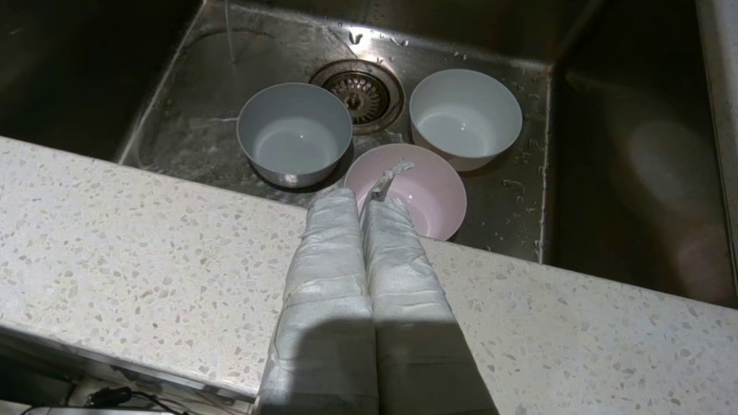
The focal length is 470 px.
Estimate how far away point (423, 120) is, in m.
0.556
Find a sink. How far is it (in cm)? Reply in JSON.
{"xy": [636, 154], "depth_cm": 37.6}
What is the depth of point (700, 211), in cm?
28.9
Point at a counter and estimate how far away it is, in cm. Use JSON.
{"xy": [63, 219], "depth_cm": 24.5}
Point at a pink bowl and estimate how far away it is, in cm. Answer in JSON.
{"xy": [426, 190], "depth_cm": 50.8}
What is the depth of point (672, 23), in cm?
36.8
